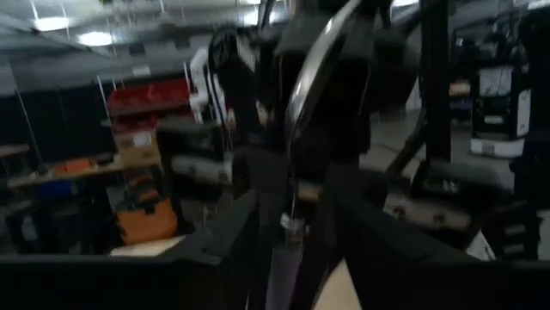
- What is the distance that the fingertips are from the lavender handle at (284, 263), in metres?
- 0.026 metres
